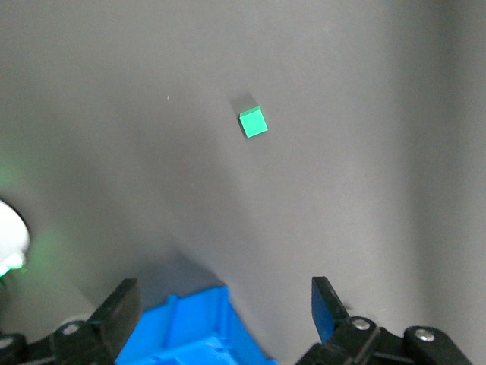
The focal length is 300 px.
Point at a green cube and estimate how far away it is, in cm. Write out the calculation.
Location: (252, 119)
Edge pixels: (248, 110), (257, 133)
Size in pixels = √((257 - 248)² + (133 - 110)²) = 25 px
Actual size ≈ 3.9 cm
Depth = focal length · actual size / size in pixels = 300 · 3.9 / 25 = 46.8 cm
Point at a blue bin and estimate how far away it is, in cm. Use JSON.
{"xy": [196, 328], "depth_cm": 54.8}
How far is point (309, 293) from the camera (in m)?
0.66
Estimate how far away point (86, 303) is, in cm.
67.4
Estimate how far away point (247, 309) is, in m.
0.68
